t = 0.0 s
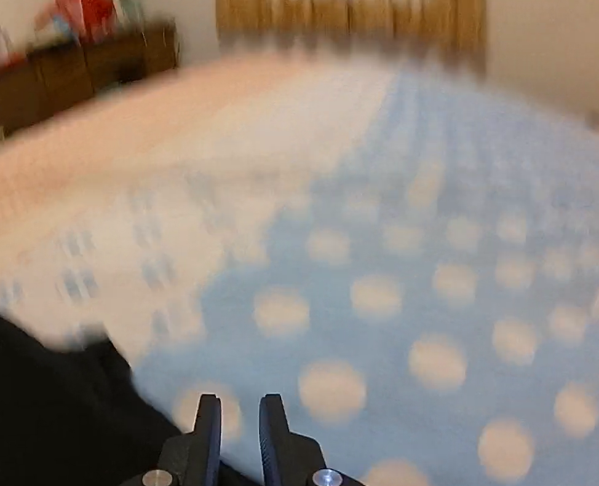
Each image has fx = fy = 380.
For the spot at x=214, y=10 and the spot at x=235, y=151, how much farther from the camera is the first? 162 centimeters.
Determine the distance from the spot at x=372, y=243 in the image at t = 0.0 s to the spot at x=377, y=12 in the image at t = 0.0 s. 197 centimeters.
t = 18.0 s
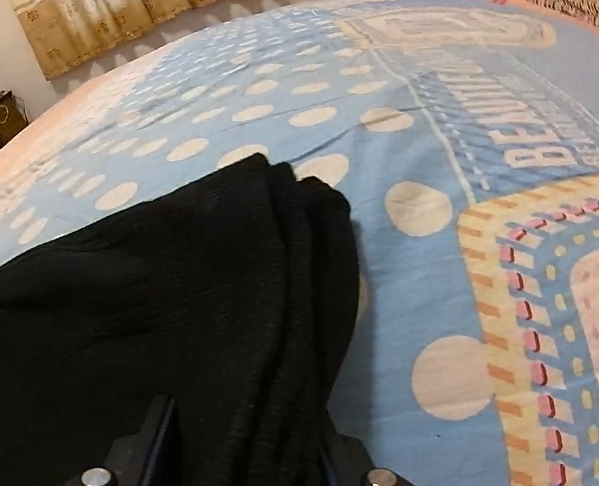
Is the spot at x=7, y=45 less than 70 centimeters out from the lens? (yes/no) No.
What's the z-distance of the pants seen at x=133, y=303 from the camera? 13 centimeters.
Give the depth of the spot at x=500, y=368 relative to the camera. 11 centimeters.
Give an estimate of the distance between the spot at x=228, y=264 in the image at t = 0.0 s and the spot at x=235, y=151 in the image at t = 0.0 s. 21 centimeters.
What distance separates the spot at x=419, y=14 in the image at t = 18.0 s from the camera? 53 centimeters.
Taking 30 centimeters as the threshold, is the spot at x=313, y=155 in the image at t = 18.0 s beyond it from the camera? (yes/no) No.
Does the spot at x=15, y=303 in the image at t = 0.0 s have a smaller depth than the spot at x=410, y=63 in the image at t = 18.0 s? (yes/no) Yes.
